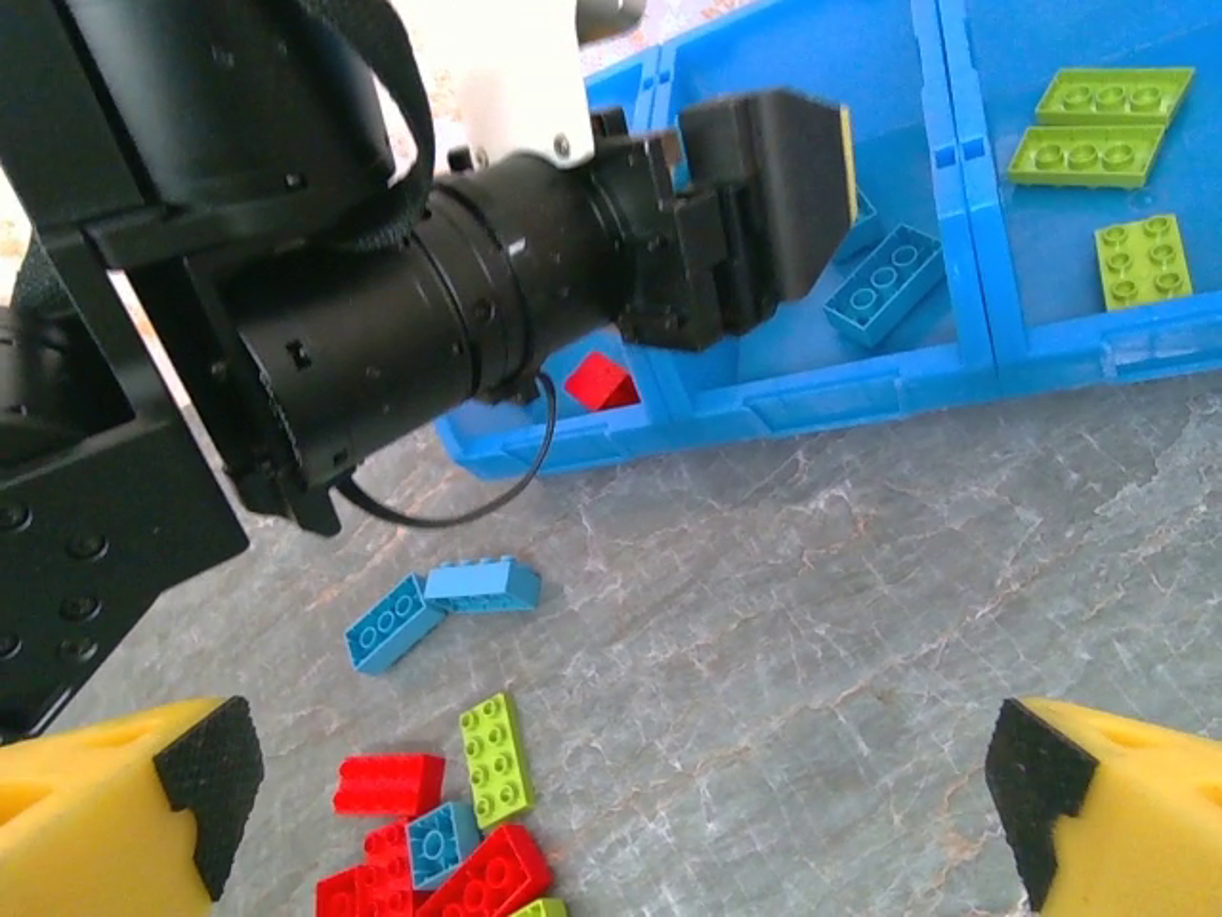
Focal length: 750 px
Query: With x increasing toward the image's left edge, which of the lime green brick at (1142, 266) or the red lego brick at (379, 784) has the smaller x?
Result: The lime green brick.
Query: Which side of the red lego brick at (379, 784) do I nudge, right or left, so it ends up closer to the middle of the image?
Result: Left.
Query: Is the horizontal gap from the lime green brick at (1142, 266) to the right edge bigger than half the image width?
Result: No.
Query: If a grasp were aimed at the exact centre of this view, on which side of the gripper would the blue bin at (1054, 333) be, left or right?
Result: Right.
